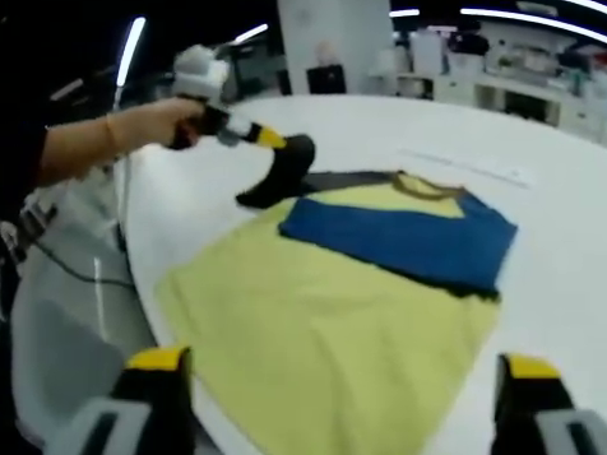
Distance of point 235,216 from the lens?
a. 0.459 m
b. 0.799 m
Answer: a
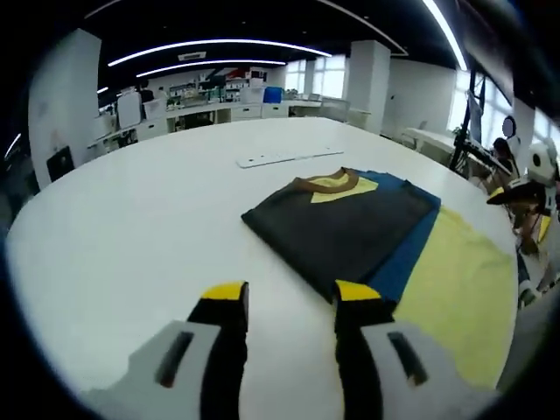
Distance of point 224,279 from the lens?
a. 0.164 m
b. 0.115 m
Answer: a
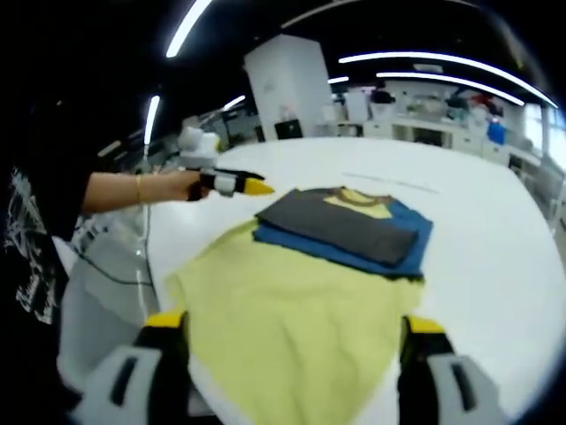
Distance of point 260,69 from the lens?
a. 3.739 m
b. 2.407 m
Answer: b
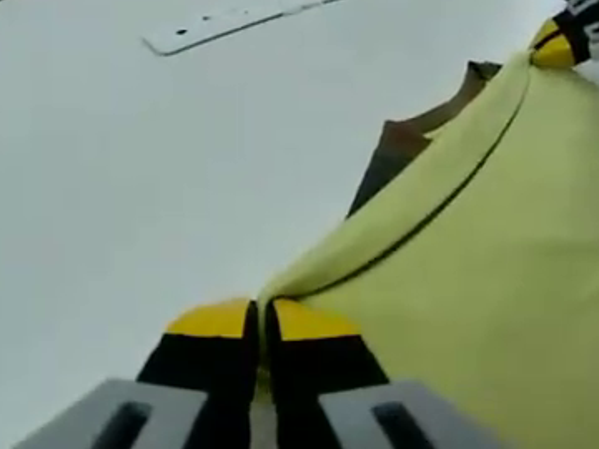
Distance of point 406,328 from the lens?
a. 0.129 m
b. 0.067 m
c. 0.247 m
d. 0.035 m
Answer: a
